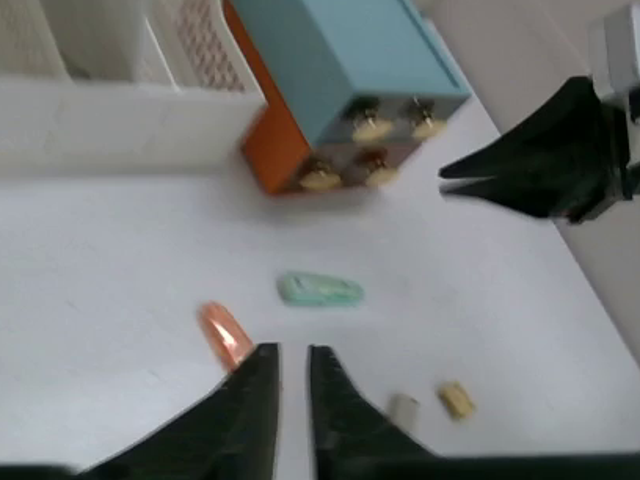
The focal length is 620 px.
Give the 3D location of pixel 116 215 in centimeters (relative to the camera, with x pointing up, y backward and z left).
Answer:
(1.8, -47.8, 15.8)

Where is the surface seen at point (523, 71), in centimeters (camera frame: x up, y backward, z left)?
(24.2, -90.7, -29.3)

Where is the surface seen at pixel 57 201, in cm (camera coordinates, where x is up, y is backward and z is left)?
(2.8, -45.6, 19.5)

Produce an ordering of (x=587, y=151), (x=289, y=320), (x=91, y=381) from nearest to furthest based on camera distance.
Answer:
(x=587, y=151) < (x=91, y=381) < (x=289, y=320)

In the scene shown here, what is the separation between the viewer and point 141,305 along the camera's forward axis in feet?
1.464

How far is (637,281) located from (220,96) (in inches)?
23.91

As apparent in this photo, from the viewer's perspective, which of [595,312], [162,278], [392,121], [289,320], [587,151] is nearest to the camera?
[587,151]

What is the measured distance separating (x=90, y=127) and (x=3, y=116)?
0.198ft

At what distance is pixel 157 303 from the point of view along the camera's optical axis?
45.4cm

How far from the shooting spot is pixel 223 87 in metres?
0.548

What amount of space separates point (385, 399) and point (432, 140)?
1.306ft

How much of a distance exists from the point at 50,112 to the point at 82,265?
10.7 cm

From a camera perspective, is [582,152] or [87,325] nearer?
[582,152]

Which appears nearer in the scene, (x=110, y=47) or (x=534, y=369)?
(x=110, y=47)

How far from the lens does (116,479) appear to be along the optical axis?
0.220ft

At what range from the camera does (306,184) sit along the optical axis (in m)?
0.579

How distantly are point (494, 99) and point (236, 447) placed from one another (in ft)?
3.072

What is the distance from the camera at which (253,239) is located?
542mm

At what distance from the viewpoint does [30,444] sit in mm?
354

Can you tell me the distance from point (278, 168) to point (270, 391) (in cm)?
45.5

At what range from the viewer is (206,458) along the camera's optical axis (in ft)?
0.253

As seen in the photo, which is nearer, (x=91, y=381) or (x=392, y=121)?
(x=91, y=381)

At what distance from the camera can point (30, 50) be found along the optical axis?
0.453 meters
